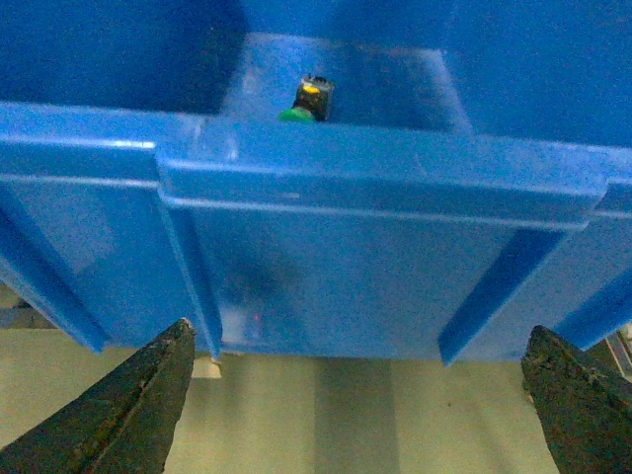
**please estimate depth for the deep blue plastic bin located at (395, 178)
(A) 845 mm
(B) 210 mm
(C) 422 mm
(D) 105 mm**
D

**Depth-wise, the spot at pixel (111, 288) or the spot at pixel (188, 244): which comes first?
(A) the spot at pixel (111, 288)
(B) the spot at pixel (188, 244)**
B

**From where this photo was taken, how far away is the spot at pixel (468, 333)?
(A) 110 mm
(B) 37 mm
(C) 64 mm
(D) 189 mm**
D

**For this image, determine the depth of the spot at pixel (409, 69).
(A) 721 mm
(B) 504 mm
(C) 1032 mm
(D) 1476 mm**
B

**What's the camera depth reading for the spot at pixel (170, 340)?
(A) 87 mm
(B) 52 mm
(C) 146 mm**
A

**how far away is the spot at pixel (89, 195) from the camera in this shot
(A) 67 mm
(B) 126 mm
(C) 36 mm**
B

**Work out how far the spot at pixel (66, 271) is from the camera's viewpoint.
(A) 18 mm
(B) 80 mm
(C) 38 mm
(D) 167 mm**
D

**Roughly how far is the spot at pixel (188, 244) from the deep blue plastic bin located at (395, 178) in the actual scene?
(A) 47 mm
(B) 29 mm
(C) 78 mm**
C

